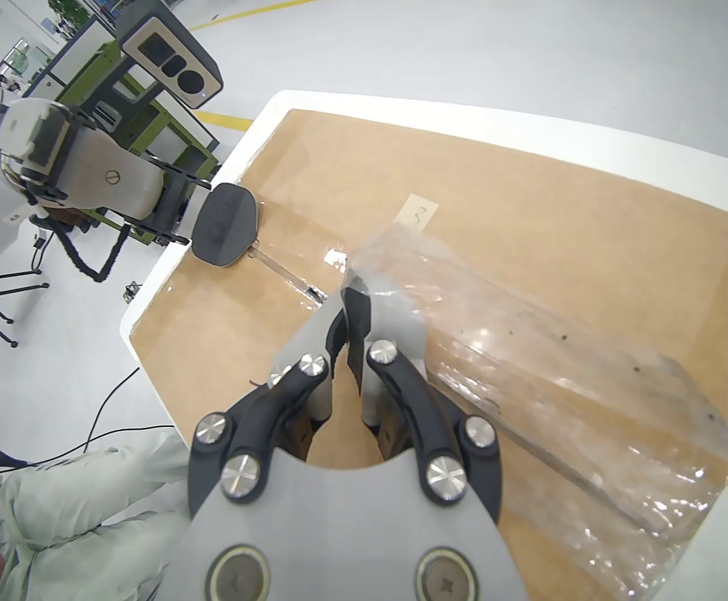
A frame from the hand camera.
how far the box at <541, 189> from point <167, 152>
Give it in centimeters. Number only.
187.9
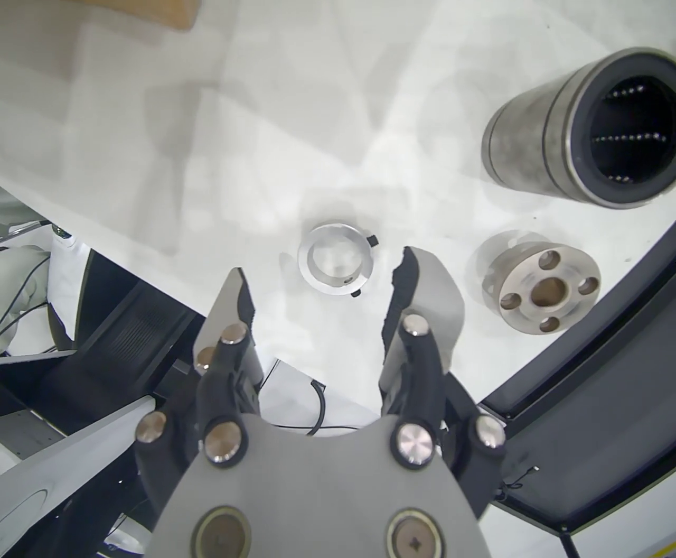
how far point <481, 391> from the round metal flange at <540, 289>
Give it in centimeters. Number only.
10.2
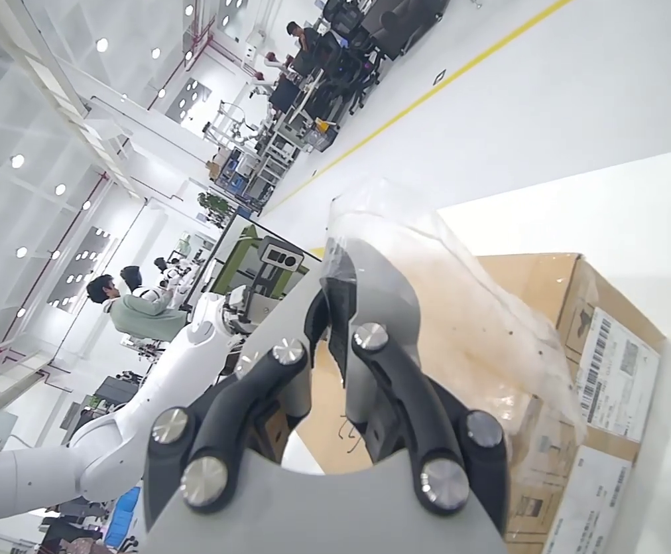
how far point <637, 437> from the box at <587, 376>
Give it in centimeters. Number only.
10.4
